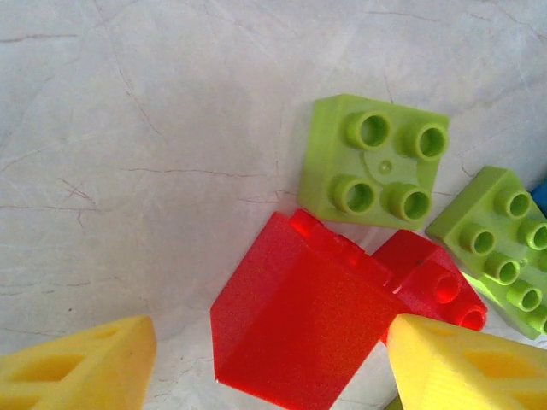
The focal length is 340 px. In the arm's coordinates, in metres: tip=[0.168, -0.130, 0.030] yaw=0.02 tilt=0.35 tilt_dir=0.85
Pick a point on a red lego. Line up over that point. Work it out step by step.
Red lego: pixel (299, 329)
Spot straight below the gripper: (271, 332)
Error right in the image ≈ 0.004 m
Error up in the image ≈ 0.008 m
Image right, in the arm's axes = (cos(yaw), sin(yaw)) = (cos(0.02), sin(0.02)) = (1.000, 0.020)
Image up, in the arm's axes = (-sin(yaw), cos(yaw)) = (-0.020, 1.000)
Move = error right × image right + error up × image up = 0.004 × (1.000, 0.020) + 0.008 × (-0.020, 1.000) = (0.004, 0.008) m
Target = tip + move = (0.168, -0.130) + (0.004, 0.008) = (0.172, -0.122) m
Distance to move = √(0.004² + 0.008²) = 0.009 m
Already lined up (within 0.02 m)? 0.009 < 0.02, so yes
